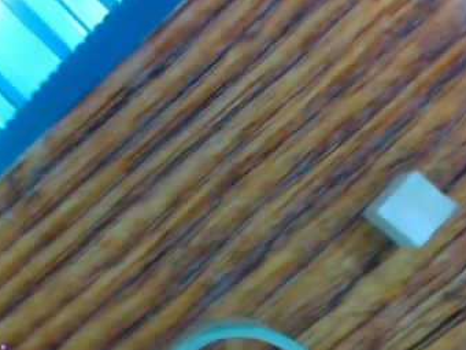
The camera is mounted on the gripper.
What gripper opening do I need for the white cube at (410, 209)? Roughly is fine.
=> Something like 33 mm.
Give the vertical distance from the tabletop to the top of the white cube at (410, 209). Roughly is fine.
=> Its top is 31 mm up.
